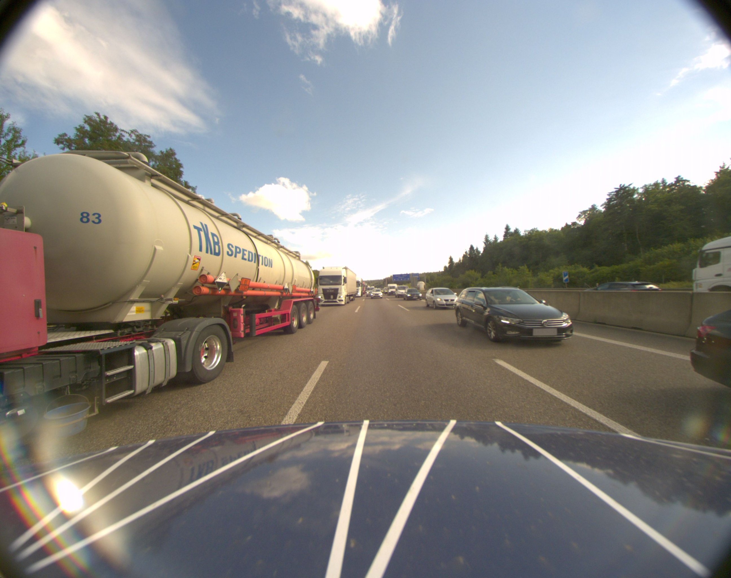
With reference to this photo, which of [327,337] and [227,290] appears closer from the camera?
[227,290]

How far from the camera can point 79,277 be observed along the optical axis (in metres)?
3.09

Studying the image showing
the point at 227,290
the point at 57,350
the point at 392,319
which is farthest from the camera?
the point at 392,319

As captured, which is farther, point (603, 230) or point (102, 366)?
point (603, 230)

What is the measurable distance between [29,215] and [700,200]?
106 meters

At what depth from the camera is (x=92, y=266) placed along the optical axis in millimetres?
3111

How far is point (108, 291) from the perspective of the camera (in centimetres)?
325

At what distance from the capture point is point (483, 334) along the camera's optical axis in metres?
8.36

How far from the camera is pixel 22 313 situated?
235cm

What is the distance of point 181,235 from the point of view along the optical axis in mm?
4175

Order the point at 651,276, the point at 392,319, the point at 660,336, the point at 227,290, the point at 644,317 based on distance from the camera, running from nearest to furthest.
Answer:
the point at 227,290, the point at 660,336, the point at 644,317, the point at 392,319, the point at 651,276

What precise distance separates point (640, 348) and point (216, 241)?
33.0 ft

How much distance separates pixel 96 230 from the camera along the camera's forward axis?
3101mm

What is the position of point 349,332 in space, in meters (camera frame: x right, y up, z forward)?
(-0.68, -1.57, 9.95)

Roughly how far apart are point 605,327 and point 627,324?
70cm

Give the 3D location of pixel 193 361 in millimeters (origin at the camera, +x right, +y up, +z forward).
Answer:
(-2735, -1098, 4038)

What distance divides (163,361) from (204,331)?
822 mm

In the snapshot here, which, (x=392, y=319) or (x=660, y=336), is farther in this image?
(x=392, y=319)

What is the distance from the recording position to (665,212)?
60.2 meters

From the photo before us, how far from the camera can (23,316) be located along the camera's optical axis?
92.4 inches

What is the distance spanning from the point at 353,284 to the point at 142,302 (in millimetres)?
30062

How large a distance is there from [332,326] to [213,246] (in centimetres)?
750

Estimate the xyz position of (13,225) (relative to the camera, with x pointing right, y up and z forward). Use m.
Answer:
(-3.92, 0.73, 2.85)
